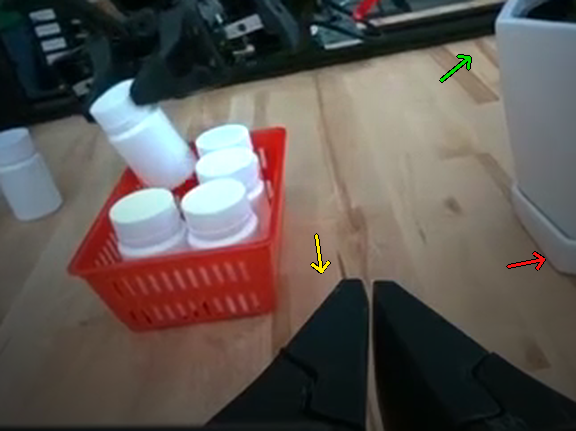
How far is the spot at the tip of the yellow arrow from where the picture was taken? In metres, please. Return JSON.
{"value_m": 0.364}

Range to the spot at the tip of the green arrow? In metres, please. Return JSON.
{"value_m": 0.635}

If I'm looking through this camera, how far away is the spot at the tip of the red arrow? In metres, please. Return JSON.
{"value_m": 0.325}

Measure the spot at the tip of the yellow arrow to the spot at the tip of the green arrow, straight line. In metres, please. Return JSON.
{"value_m": 0.390}

